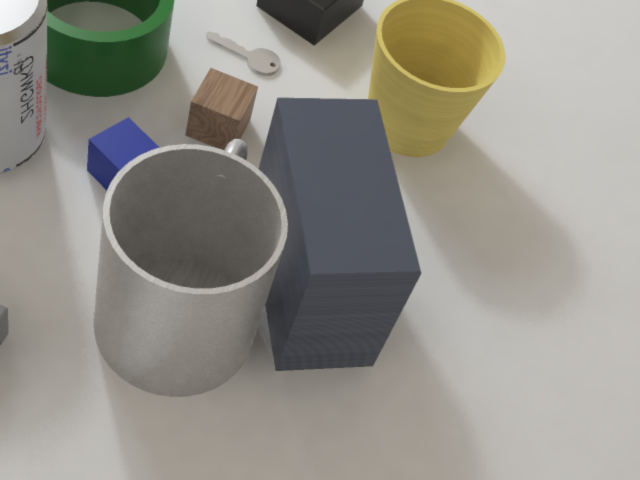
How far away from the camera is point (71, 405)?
0.553 m

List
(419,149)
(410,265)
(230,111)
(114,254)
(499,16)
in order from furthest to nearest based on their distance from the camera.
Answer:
(499,16)
(419,149)
(230,111)
(410,265)
(114,254)

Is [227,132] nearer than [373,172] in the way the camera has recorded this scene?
No

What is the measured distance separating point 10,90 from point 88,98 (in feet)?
0.339

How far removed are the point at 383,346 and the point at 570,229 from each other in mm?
163

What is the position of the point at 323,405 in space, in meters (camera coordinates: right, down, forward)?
(0.002, 0.089, 0.584)

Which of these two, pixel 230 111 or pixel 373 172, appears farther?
pixel 230 111

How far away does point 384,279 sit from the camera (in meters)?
0.526

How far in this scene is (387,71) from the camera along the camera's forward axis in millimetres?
646

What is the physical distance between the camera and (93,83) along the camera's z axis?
0.663m

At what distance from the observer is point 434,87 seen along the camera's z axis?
0.632m

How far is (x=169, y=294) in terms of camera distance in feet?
1.603

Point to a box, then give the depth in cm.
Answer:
[336, 234], 52.9 cm

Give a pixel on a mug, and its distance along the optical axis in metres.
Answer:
(190, 244), 0.600 metres

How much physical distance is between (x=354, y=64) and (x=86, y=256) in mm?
241

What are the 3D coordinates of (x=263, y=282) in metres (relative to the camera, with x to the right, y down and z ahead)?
(-0.027, 0.020, 0.509)

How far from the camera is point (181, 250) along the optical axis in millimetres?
605

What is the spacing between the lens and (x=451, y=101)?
64.3cm

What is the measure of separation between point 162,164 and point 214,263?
89 mm
